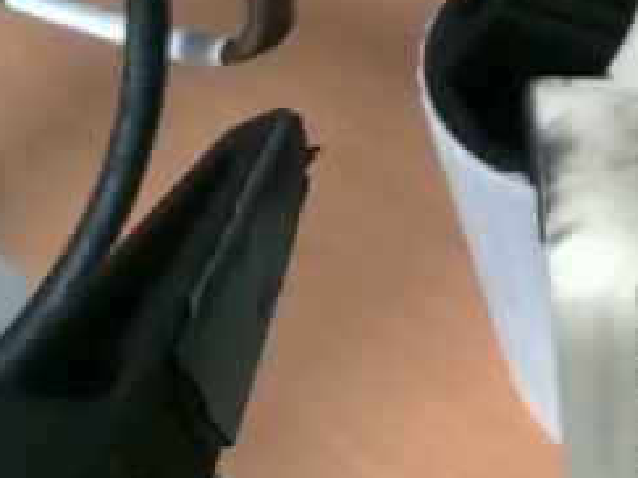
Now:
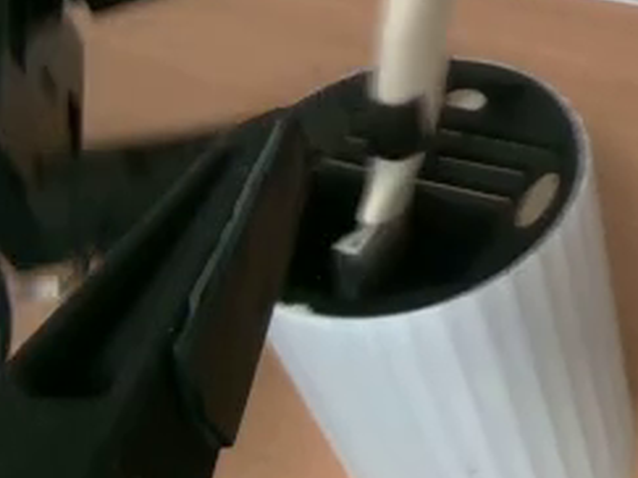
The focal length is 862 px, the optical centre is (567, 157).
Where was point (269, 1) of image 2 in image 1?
out of view
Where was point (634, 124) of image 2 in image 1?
out of view
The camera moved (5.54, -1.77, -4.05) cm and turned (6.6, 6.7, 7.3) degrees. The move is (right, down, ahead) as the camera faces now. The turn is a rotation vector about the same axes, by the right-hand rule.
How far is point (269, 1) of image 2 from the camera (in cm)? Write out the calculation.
Match in image 1: out of view, so can't triangulate
Depth ≈ 90.7 cm
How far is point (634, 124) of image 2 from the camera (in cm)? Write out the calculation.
Match in image 1: out of view, so can't triangulate
Depth ≈ 67.3 cm
